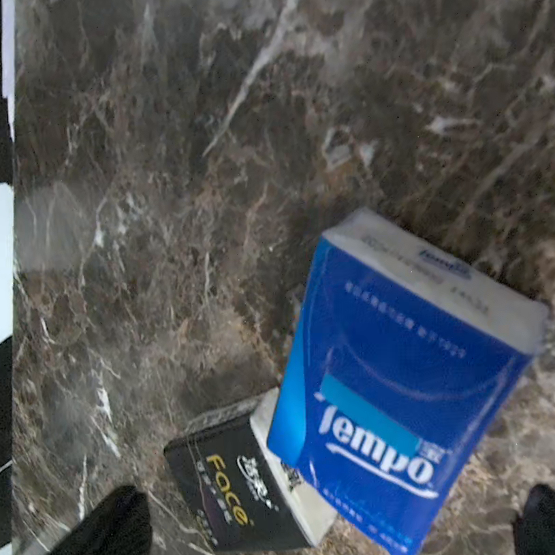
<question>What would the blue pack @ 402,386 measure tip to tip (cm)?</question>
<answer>7.6 cm.</answer>
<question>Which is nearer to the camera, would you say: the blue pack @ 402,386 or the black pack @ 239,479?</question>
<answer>The blue pack.</answer>
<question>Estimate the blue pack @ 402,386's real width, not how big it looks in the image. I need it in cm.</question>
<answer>5.0 cm.</answer>
